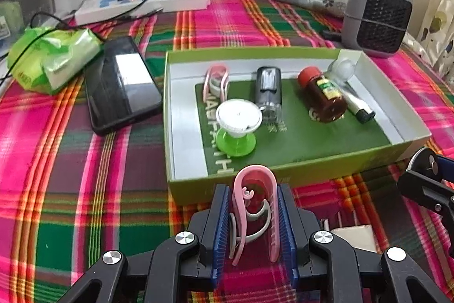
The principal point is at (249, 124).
Give me the signed offset of the brown bottle from the camera along each of the axes x forward, y left, z up, in meters. (0.214, -0.068, 0.030)
Tell me the coordinates of the pink clip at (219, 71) in the camera's frame of reference, where the axes are x forward, y left, z up, in meters. (0.236, 0.031, 0.057)
